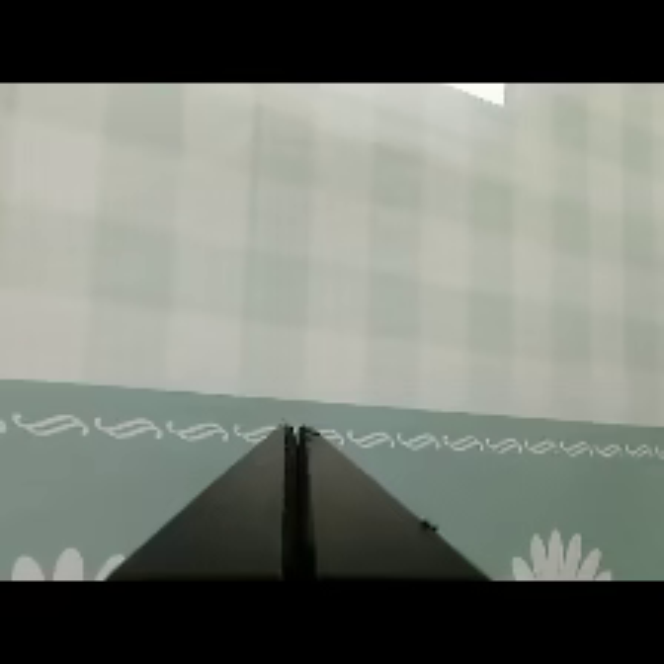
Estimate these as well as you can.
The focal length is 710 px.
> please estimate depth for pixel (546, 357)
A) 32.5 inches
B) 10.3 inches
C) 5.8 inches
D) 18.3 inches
D
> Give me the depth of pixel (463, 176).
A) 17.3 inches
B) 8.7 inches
A
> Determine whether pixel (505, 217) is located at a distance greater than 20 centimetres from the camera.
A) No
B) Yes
B
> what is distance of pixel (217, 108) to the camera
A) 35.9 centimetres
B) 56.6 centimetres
A
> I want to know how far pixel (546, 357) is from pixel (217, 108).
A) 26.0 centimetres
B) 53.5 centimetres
A
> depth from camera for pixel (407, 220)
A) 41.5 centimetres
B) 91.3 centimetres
A
